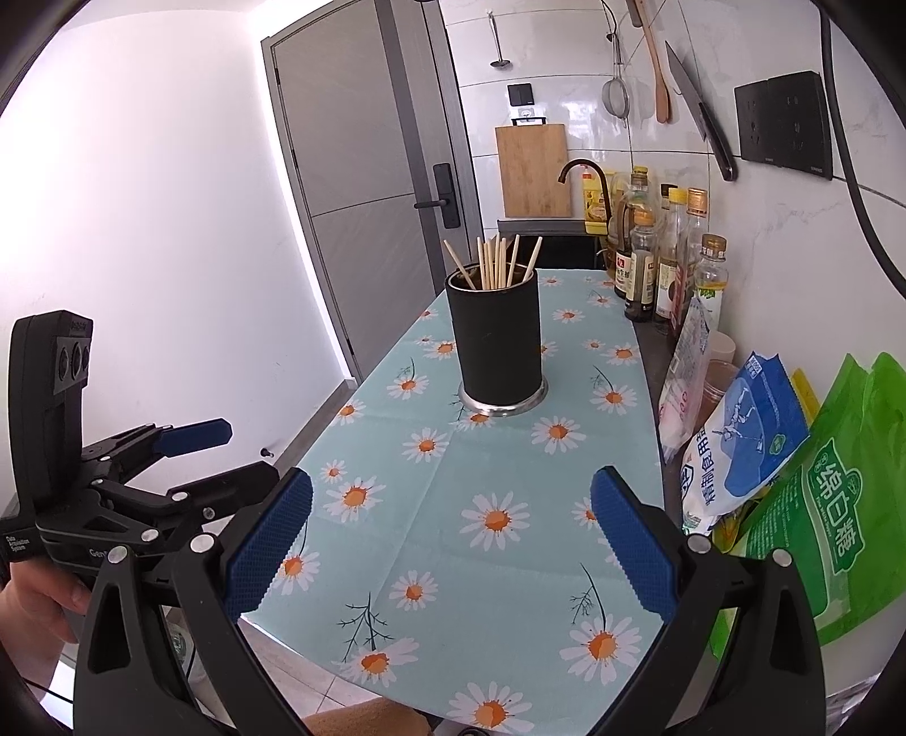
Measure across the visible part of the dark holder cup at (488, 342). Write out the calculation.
Physical size: about 10.0 cm
Edges: (456, 346), (540, 336)
Apparent size = sqrt((540 - 456)^2 + (346 - 336)^2) = 85 px
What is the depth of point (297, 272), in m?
1.658
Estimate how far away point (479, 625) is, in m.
0.225
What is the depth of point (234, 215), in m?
1.225
